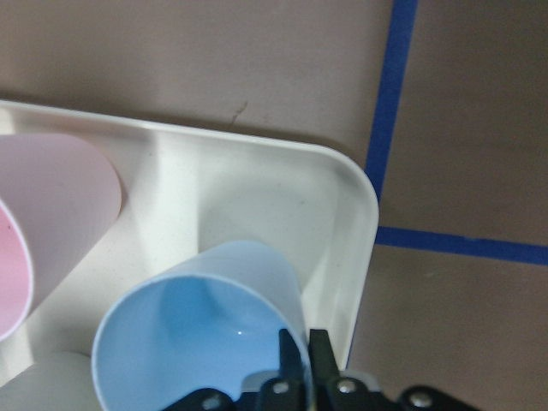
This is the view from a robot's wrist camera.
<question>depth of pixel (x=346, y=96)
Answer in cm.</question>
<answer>around 18.3 centimeters</answer>
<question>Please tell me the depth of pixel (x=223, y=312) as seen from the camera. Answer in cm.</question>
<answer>around 21.4 centimeters</answer>
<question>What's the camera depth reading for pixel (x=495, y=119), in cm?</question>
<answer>around 17.9 centimeters</answer>
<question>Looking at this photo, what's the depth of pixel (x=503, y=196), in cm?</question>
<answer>around 18.9 centimeters</answer>
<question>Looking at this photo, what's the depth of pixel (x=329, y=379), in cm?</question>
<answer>around 12.0 centimeters</answer>
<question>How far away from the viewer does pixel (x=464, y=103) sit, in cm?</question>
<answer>around 17.8 centimeters</answer>
